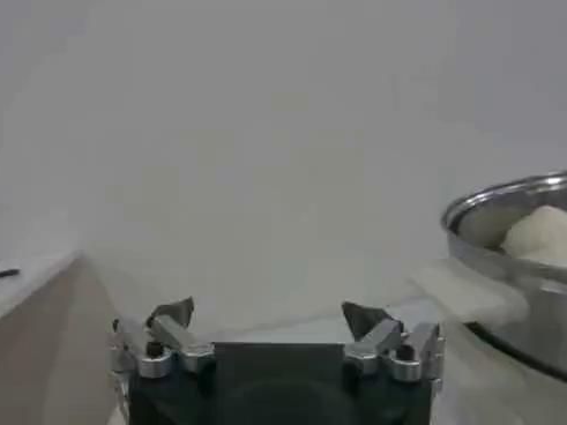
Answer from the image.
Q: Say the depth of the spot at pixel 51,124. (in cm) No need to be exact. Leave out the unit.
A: 57
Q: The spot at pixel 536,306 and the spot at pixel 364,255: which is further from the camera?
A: spot at pixel 364,255
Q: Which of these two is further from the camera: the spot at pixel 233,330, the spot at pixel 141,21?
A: spot at pixel 233,330
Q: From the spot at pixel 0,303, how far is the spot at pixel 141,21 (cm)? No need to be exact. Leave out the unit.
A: 43
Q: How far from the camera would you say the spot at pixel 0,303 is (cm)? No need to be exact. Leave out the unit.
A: 40
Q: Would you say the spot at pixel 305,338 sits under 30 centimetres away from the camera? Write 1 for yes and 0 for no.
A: 0
